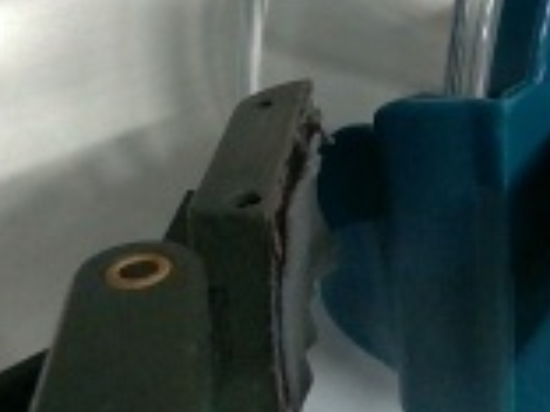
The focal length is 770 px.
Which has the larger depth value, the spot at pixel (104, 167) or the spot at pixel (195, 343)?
the spot at pixel (104, 167)
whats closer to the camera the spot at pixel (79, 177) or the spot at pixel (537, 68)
the spot at pixel (537, 68)
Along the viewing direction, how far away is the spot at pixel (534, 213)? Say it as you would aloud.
nine centimetres
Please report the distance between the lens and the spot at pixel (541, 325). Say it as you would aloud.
ten centimetres
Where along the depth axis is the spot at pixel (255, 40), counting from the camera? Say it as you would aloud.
nineteen centimetres
